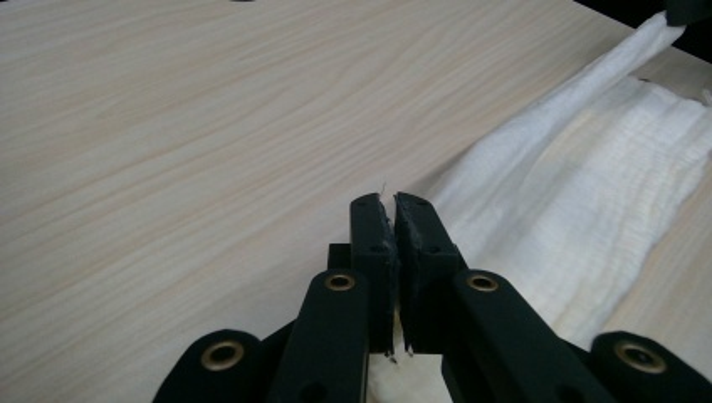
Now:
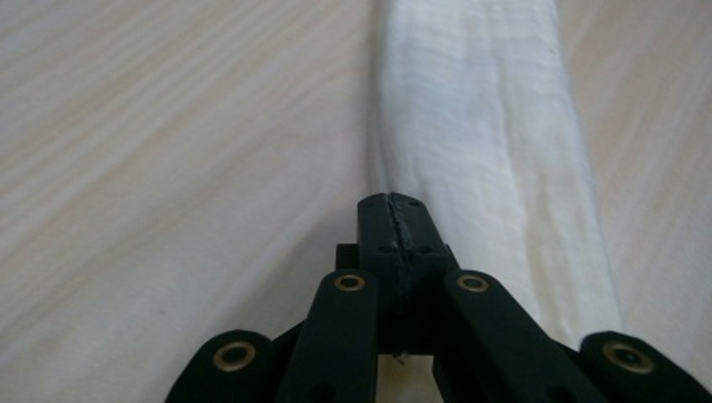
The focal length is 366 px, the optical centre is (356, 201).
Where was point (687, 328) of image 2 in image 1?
out of view
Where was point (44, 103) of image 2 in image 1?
[215, 184]
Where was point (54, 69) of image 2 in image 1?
[225, 163]
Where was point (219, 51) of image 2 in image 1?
[332, 167]
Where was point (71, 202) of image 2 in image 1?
[222, 252]
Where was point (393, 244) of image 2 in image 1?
on the gripper
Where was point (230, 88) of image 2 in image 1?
[336, 193]
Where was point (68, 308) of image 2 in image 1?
[209, 324]
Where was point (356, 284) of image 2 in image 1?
on the gripper
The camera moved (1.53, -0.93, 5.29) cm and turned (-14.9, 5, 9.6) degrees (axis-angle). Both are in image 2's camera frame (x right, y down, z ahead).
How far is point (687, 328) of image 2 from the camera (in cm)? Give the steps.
In image 1: out of view, so can't triangulate
Depth ~ 11.7 cm
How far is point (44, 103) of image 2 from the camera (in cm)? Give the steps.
In image 1: (215, 184)
Lens distortion: small
Without the rotation = (215, 184) rotated by (14.9, -5, -9.6) degrees = (161, 112)
Disparity in x = 161 - 44 = 117 px
Pixels from centre = 161 - 356 = -195 px
Depth = (focal length * move right - pixels from centre * move ahead) / disparity = (366 * 1.53 - (-195) * 5.29) / 117 = (559.98 - (-1031.55)) / 117 = 1591.53 / 117 = 13.6 cm
